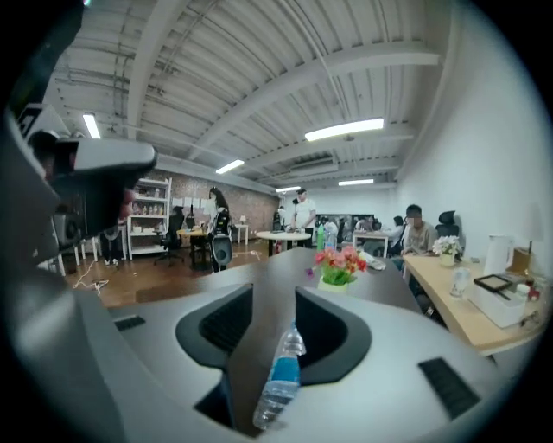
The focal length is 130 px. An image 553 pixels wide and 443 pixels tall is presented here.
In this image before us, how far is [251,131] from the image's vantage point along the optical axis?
2.709m

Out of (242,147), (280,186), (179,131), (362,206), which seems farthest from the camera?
(280,186)

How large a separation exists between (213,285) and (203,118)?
10.213 feet

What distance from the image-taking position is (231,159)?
3.558 meters

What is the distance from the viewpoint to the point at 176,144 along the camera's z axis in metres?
2.808

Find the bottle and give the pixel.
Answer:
(278, 382)

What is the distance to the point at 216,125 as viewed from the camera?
2.227 metres

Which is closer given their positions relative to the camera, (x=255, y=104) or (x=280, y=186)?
(x=255, y=104)

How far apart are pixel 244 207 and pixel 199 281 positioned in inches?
205.28

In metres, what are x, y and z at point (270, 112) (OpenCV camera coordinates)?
(-0.107, -2.052, 2.079)

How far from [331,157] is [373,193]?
7.735 feet

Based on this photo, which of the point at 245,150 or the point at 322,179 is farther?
the point at 322,179

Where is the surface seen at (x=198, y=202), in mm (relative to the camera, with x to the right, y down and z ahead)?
(-2703, -608, 4107)

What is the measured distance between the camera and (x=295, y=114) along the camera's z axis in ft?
6.971

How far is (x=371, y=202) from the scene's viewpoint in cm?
433.7

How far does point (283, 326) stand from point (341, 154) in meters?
4.475

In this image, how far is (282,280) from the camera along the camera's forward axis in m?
0.665

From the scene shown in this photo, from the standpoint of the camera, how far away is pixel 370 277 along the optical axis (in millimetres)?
606
